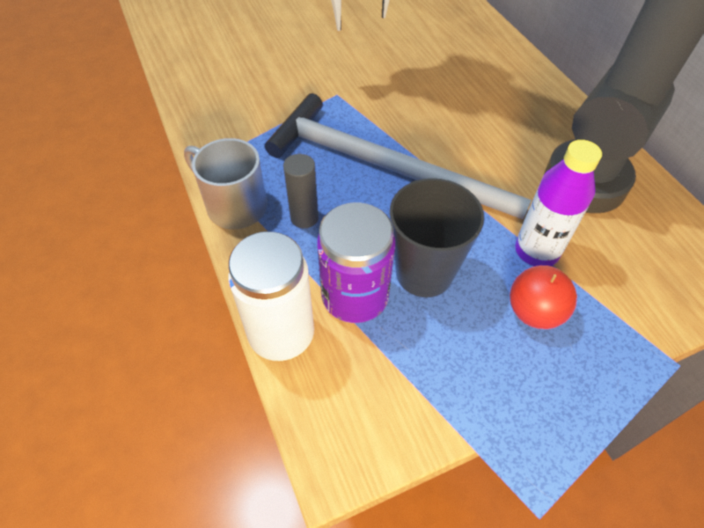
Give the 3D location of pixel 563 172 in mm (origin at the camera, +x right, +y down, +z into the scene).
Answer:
(203, -88, 520)

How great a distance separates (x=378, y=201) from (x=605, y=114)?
0.266 meters

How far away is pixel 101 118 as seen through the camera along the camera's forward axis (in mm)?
2052

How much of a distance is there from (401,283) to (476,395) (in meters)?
0.142

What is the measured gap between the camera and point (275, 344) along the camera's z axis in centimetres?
51.3

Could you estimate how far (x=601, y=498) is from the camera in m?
1.291

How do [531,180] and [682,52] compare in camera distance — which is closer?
[682,52]

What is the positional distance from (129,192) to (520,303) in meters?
1.615

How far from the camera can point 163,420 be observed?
139.2 cm

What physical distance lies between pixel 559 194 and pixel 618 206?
0.595ft

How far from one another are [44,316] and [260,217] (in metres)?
1.213

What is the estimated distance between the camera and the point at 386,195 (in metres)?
0.677

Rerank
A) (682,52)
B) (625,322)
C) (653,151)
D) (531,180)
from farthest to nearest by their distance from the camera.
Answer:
1. (653,151)
2. (531,180)
3. (625,322)
4. (682,52)

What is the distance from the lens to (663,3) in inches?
18.76

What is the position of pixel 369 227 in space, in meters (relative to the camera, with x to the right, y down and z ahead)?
(0.016, -0.034, 0.498)

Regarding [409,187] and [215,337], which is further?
[215,337]

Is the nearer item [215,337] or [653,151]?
[653,151]

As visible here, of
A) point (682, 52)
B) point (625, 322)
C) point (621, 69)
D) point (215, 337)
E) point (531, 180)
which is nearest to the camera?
point (682, 52)

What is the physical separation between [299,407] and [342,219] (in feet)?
0.607

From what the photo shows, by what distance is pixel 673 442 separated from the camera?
1.368m

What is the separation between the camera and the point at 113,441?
4.465ft

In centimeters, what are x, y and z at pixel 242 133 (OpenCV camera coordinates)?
(-15.0, -17.8, 74.1)

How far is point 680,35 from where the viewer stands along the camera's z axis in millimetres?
487
